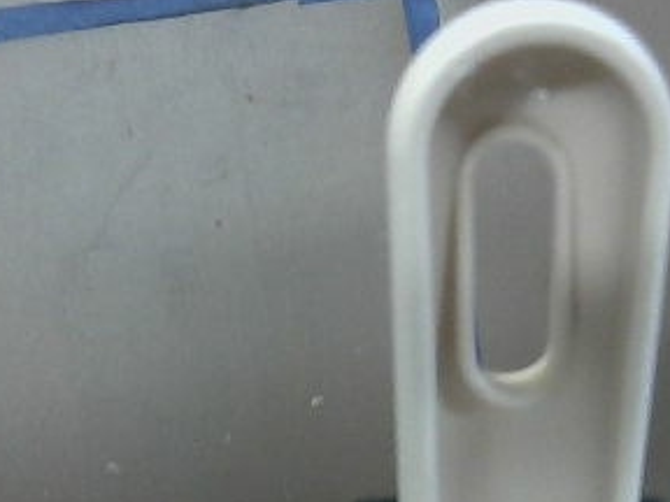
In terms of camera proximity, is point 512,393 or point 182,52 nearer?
point 512,393

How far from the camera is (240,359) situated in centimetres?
36.1

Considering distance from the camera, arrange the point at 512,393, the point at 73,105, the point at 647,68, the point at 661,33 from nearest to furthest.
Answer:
1. the point at 647,68
2. the point at 512,393
3. the point at 661,33
4. the point at 73,105

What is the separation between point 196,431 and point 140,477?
0.025 m

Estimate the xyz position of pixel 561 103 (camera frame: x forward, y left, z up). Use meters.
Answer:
(0.129, -0.027, 0.018)

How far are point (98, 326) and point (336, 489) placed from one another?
0.316ft

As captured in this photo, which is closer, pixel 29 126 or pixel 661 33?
pixel 661 33

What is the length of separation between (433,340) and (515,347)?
21.9 cm

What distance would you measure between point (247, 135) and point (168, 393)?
0.295 ft

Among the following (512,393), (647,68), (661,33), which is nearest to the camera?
(647,68)

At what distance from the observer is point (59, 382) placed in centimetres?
36.8

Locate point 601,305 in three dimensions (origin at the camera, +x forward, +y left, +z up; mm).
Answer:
(137, -34, -7)

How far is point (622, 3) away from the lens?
0.342 meters

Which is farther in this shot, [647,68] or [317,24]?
[317,24]

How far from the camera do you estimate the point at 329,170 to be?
35.5cm

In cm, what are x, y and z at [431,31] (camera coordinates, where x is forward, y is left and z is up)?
(35.1, -3.1, 7.1)

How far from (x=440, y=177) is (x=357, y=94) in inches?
8.97

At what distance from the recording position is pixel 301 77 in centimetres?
35.5

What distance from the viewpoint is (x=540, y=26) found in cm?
11.8

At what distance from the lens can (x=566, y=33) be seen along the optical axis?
0.118 metres

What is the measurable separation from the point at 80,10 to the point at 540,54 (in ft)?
0.879

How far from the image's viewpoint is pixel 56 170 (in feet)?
1.199

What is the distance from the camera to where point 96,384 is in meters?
0.367
